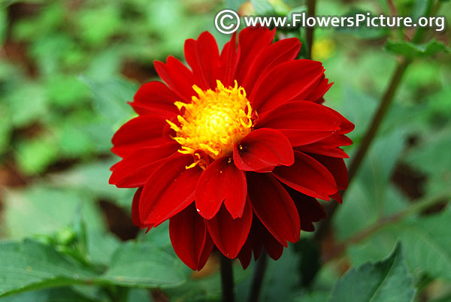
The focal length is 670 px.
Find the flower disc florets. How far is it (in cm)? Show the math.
Position in the image: (213, 121)
Edge pixels: (179, 150), (246, 98)
Apparent size = √((246 - 179)² + (150 - 98)²) = 85 px
Actual size ≈ 2.7 cm
Depth = focal length · actual size / apparent size = 670 · 2.7 / 85 = 21.3 cm
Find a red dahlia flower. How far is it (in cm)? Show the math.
Position in the image: (234, 148)
Edge pixels: (152, 227), (317, 62)
Apparent size = √((317 - 152)² + (227 - 62)²) = 233 px
Actual size ≈ 7.0 cm
Depth = focal length · actual size / apparent size = 670 · 7.0 / 233 = 20.1 cm
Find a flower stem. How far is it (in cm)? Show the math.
Position in the image: (367, 140)
Edge pixels: (317, 240), (407, 59)
Apparent size = √((407 - 317)² + (240 - 59)²) = 202 px
Actual size ≈ 8.2 cm
Depth = focal length · actual size / apparent size = 670 · 8.2 / 202 = 27.2 cm
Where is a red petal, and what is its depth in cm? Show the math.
Position in the image: (301, 122)
Edge pixels: (258, 119), (340, 124)
Apparent size = √((340 - 258)² + (124 - 119)²) = 82 px
Actual size ≈ 2.4 cm
Depth = focal length · actual size / apparent size = 670 · 2.4 / 82 = 19.6 cm
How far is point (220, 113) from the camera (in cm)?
21.1
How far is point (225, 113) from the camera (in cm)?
21.1
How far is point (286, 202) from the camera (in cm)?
19.2
